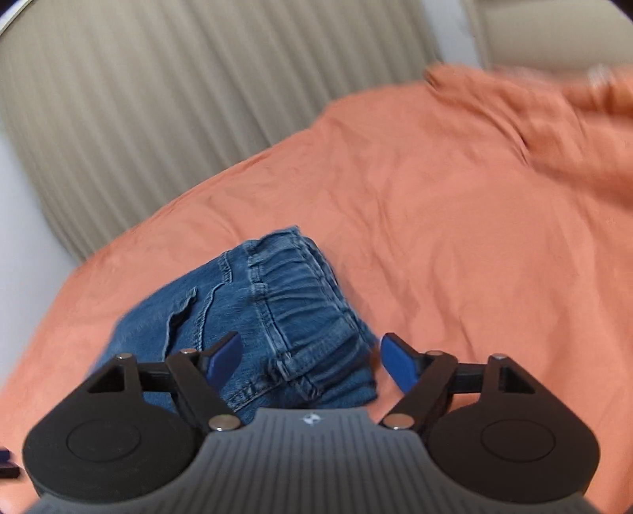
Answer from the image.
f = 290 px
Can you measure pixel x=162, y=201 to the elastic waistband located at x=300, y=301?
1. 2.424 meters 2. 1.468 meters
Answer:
2. 1.468 meters
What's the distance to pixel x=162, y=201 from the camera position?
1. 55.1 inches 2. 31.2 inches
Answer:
1. 55.1 inches
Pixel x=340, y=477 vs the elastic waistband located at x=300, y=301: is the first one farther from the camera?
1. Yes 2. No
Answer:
2. No
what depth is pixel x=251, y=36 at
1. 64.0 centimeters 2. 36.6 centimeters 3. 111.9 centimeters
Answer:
3. 111.9 centimeters
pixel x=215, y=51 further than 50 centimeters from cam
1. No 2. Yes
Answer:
2. Yes
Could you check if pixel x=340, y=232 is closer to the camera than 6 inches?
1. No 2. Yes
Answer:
1. No
